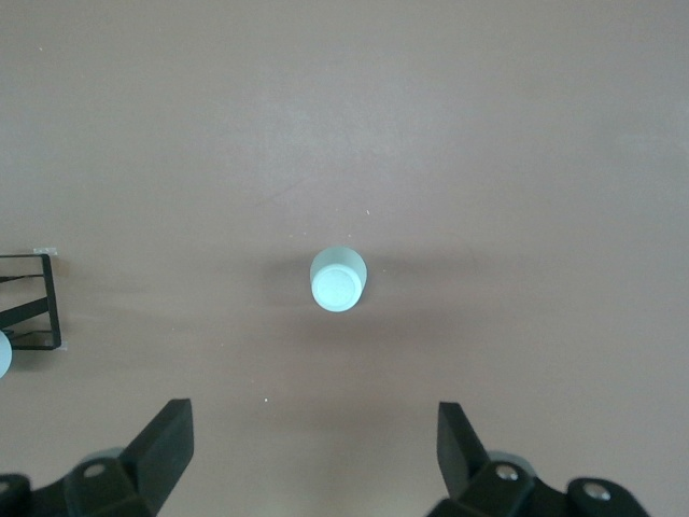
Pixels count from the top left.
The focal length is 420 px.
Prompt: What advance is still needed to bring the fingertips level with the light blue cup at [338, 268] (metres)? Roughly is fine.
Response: 0.31 m

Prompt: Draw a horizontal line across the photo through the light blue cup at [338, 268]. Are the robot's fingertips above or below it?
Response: below

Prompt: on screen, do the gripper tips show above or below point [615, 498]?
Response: above

